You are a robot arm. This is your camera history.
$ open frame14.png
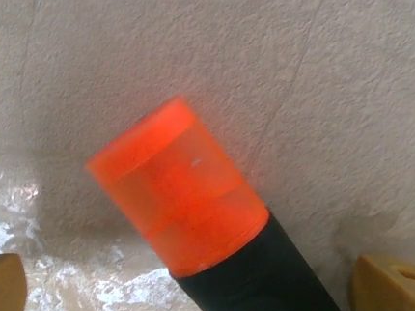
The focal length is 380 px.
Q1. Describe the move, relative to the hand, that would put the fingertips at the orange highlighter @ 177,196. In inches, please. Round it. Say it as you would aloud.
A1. Zero inches left; one inch up; zero inches back

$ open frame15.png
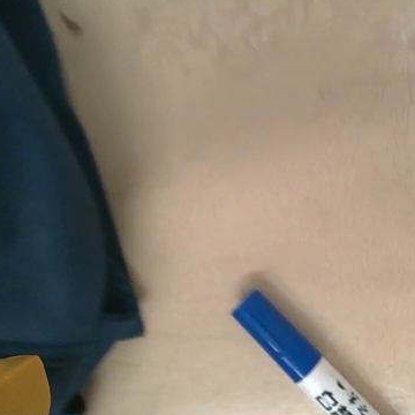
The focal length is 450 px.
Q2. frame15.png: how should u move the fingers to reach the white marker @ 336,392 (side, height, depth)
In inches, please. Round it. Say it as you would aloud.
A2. One inch right; two inches down; two inches forward

